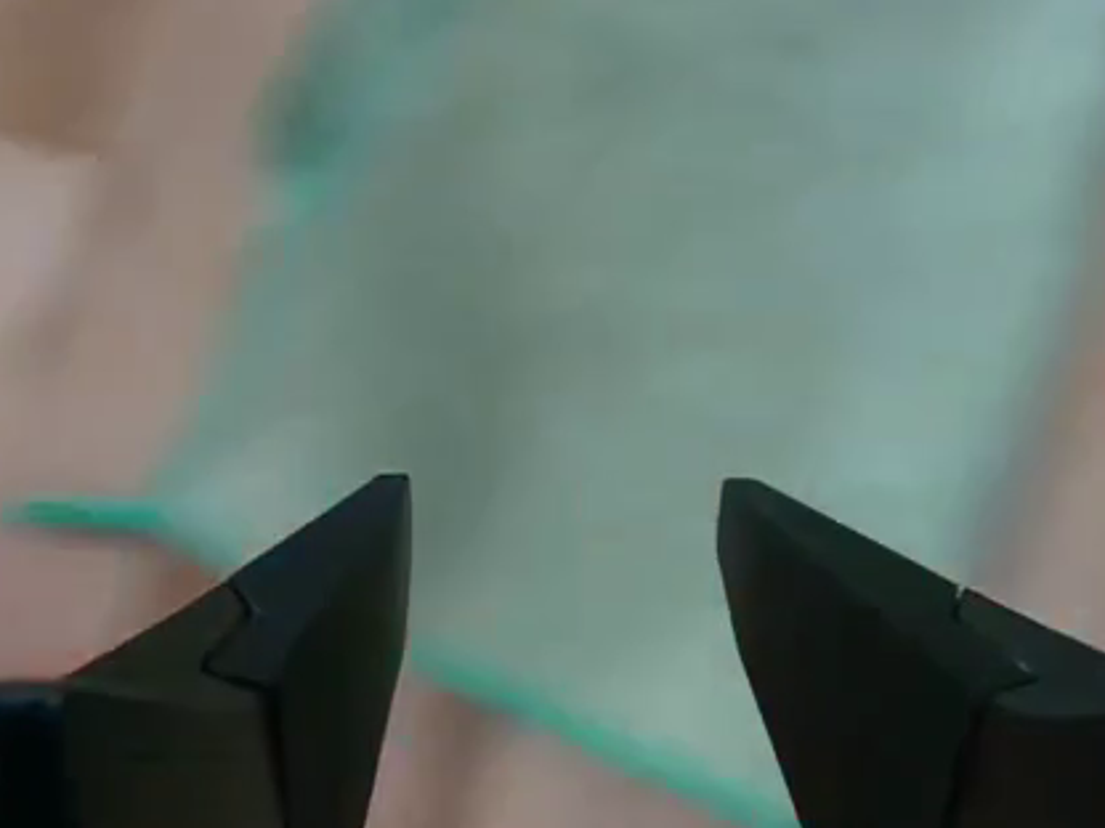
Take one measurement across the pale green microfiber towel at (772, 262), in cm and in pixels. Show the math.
Actual span ≈ 21.7 cm
Edge pixels: (302, 48), (1044, 386)
Span in pixels = √((1044 − 302)² + (386 − 48)²) = 815 px
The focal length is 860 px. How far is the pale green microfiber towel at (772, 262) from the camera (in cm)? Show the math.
Depth = focal length × actual span ÷ span in pixels = 860 × 21.7 ÷ 815 = 22.9 cm
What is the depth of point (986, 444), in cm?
22.7
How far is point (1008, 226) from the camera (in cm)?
23.7
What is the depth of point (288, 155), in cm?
21.6
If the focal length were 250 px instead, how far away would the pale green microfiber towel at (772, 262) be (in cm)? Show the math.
Depth = focal length × actual span ÷ span in pixels = 250 × 21.7 ÷ 815 = 6.7 cm
